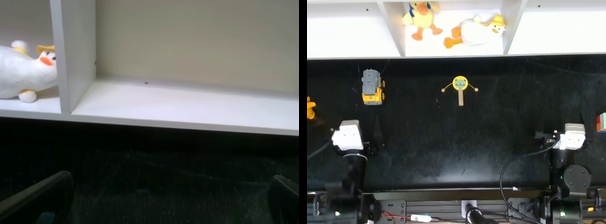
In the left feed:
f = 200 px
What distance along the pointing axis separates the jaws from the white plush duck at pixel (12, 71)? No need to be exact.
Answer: 21cm
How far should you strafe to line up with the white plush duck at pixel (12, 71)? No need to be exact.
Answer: 23cm left
